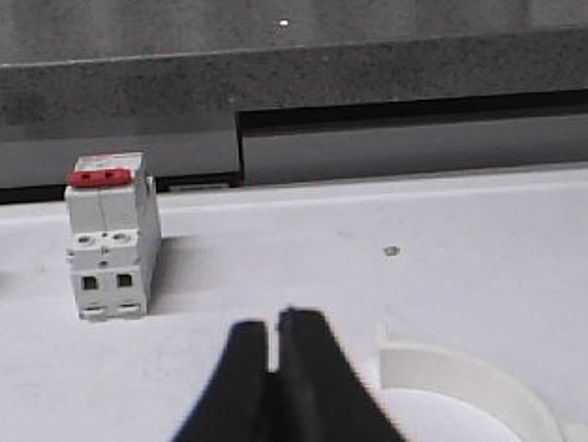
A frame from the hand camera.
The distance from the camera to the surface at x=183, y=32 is 579 millimeters.
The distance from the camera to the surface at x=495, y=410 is 399 millimeters.
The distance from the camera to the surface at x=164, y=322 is 474 millimeters.
